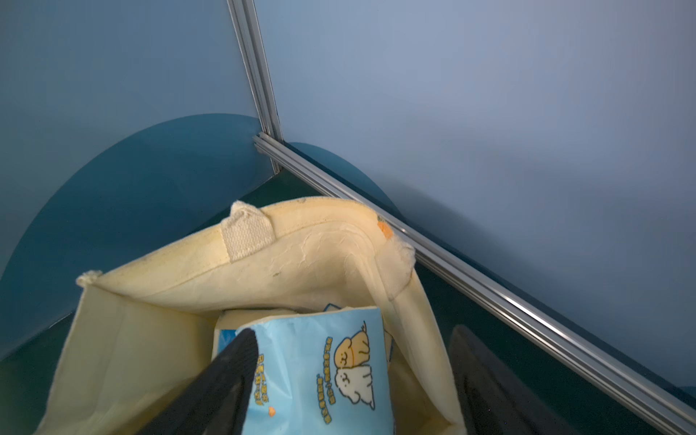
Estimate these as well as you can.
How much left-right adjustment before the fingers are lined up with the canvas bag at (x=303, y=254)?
left 2 in
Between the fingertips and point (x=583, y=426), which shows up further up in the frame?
the fingertips
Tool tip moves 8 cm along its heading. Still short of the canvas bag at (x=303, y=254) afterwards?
yes
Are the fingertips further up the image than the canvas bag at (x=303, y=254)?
no
